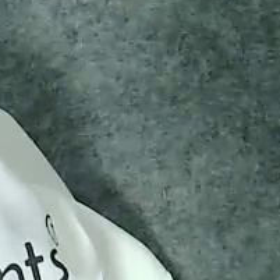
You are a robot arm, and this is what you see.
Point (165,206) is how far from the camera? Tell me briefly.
Roughly 27.4cm from the viewpoint.
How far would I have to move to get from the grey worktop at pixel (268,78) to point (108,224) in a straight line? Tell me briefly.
Roughly 9.3cm.
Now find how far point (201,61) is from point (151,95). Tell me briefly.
Roughly 2.5cm in a straight line.
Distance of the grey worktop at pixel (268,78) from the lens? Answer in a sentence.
The camera is 28.1cm from the grey worktop at pixel (268,78).
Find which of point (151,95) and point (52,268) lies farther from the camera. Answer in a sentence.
Point (151,95) is the farther one.
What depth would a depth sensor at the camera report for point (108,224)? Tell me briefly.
24.8cm from the camera.
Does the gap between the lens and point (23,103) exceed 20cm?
yes
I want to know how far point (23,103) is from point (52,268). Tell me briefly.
Roughly 9.4cm in a straight line.
